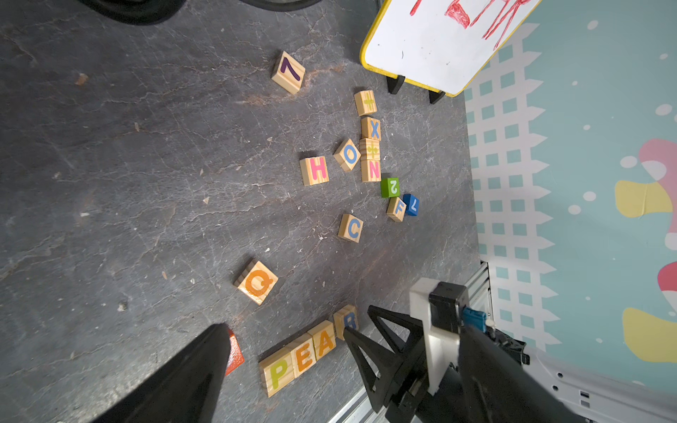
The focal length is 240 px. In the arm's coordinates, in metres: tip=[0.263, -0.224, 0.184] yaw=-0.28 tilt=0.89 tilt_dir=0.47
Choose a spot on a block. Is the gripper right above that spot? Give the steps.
Block: pixel (290, 72)
Spot straight below the gripper: (218, 276)
Gap right in the image ≈ 0.061 m
Gap up in the image ≈ 0.205 m
Image right, in the arm's axes = (cos(yaw), sin(yaw)) = (cos(-0.28), sin(-0.28)) = (0.961, -0.276)
Image up, in the arm's axes = (-sin(yaw), cos(yaw)) = (0.276, 0.961)
Move = gap right × image right + gap up × image up = 0.061 × (0.961, -0.276) + 0.205 × (0.276, 0.961) = (0.115, 0.180) m
New position = tip + move = (0.263, -0.224) + (0.115, 0.180) = (0.378, -0.044) m
Length of the move = √(0.115² + 0.180²) = 0.214 m
Lined up (within 0.02 m)? 0.214 ≥ 0.02, so no
